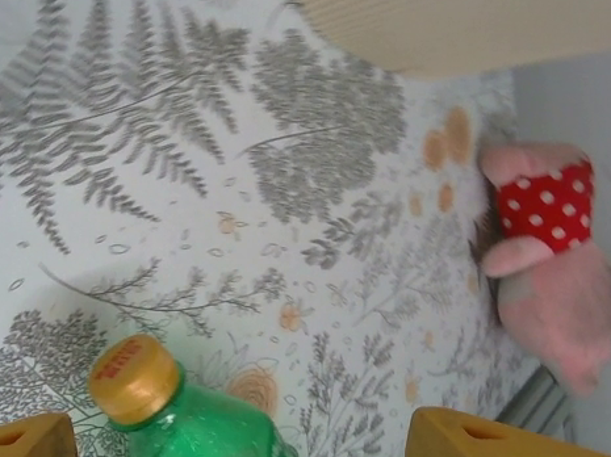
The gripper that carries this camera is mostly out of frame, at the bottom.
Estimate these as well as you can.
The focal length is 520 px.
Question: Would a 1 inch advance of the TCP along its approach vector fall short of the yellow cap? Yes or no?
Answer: Yes

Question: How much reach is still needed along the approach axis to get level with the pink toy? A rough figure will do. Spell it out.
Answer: Eleven inches

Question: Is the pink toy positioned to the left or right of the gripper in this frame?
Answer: Right

